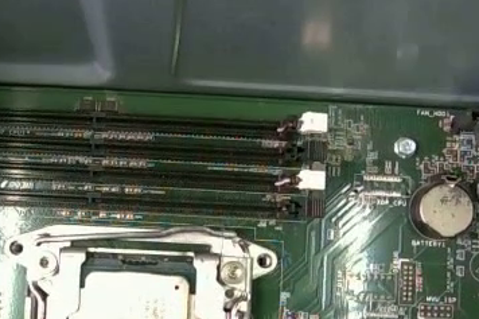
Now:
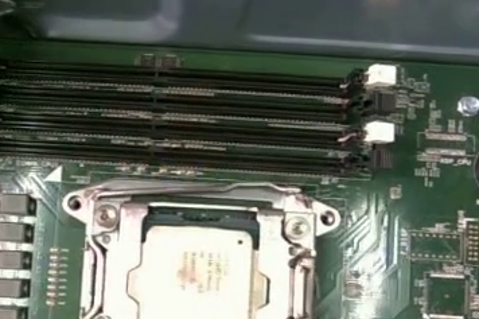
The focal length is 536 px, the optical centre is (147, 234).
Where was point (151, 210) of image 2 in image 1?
[90, 255]
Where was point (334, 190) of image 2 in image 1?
[271, 232]
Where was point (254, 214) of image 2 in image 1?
[191, 259]
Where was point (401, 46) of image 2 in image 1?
[338, 89]
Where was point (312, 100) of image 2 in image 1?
[250, 143]
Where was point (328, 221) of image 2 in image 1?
[266, 263]
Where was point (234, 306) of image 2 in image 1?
out of view
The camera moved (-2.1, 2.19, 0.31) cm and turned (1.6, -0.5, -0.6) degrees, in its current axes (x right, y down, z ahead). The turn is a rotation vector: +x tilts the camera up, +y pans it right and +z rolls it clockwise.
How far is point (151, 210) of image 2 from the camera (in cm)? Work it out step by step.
Match in image 1: (90, 255)
Lens distortion: small
Without the rotation = (90, 255) rotated by (-1.6, 0.5, 0.6) degrees = (94, 269)
Shift in y = 269 - 210 = 59 px
Pixels from centre = 269 - 234 = 35 px
Depth = (focal length × move down - pixels from centre × move ahead) / shift = (536 × 2.19 - 35 × 0.31) / 59 = (1173.84 - 10.85) / 59 = 1162.99 / 59 = 19.7 cm
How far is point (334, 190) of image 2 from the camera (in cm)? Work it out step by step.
Match in image 1: (271, 232)
Lens distortion: small
Without the rotation = (271, 232) rotated by (-1.6, 0.5, 0.6) degrees = (276, 248)
Shift in x = 276 - 334 = -58 px
Pixels from centre = 276 - 147 = 129 px
Depth = (focal length × move right - pixels from centre × move ahead) / shift = (536 × (-2.1) - 129 × 0.31) / (-58) = (-1125.6 - 39.99) / (-58) = -1165.59 / (-58) = 20.1 cm
